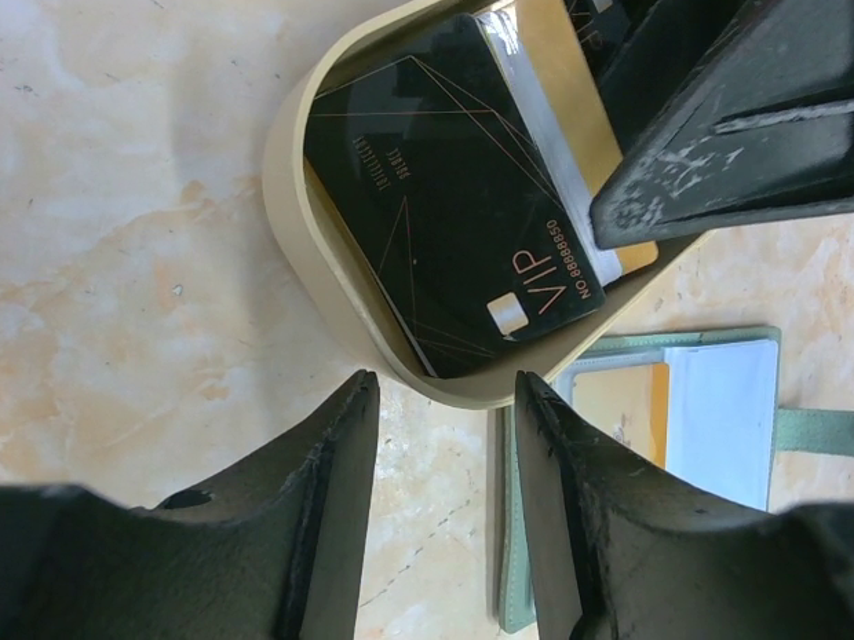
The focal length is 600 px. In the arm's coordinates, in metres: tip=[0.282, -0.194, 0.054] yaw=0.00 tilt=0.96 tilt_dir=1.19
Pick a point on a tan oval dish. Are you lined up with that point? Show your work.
Tan oval dish: at (316, 241)
Spot straight below the gripper: (445, 386)
Error right in the image ≈ -0.034 m
Error up in the image ≈ 0.034 m
Image right, in the arm's axes = (cos(yaw), sin(yaw)) = (cos(0.00), sin(0.00)) = (1.000, 0.000)
Image up, in the arm's axes = (-sin(yaw), cos(yaw)) = (0.000, 1.000)
Move = error right × image right + error up × image up = -0.034 × (1.000, 0.000) + 0.034 × (0.000, 1.000) = (-0.034, 0.034) m
Goal = tip + move = (0.282, -0.194) + (-0.034, 0.034) = (0.248, -0.160) m
Distance to move = √((-0.034)² + 0.034²) = 0.048 m
Lined up (within 0.02 m)? 0.048 ≥ 0.02, so no
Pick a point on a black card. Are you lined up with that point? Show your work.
Black card: at (420, 152)
Spot straight below the gripper: (445, 386)
Error right in the image ≈ -0.002 m
Error up in the image ≈ 0.061 m
Image right, in the arm's axes = (cos(yaw), sin(yaw)) = (cos(0.00), sin(0.00)) = (1.000, 0.000)
Image up, in the arm's axes = (-sin(yaw), cos(yaw)) = (0.000, 1.000)
Move = error right × image right + error up × image up = -0.002 × (1.000, 0.000) + 0.061 × (0.000, 1.000) = (-0.002, 0.061) m
Goal = tip + move = (0.282, -0.194) + (-0.002, 0.061) = (0.280, -0.133) m
Distance to move = √((-0.002)² + 0.061²) = 0.061 m
Lined up (within 0.02 m)? 0.061 ≥ 0.02, so no
